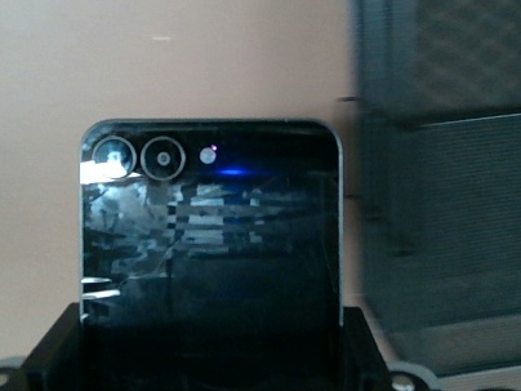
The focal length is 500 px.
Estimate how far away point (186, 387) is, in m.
0.142
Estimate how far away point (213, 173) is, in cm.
14.3
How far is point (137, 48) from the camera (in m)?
0.415
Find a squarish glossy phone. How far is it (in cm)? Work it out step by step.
Position in the image: (210, 244)
Opposite edges: (81, 269), (339, 269)
Span in pixels = 339 - 81 = 258 px
Physical span ≈ 7.4 cm
Depth = focal length * physical span / span in pixels = 500 * 7.4 / 258 = 14.3 cm
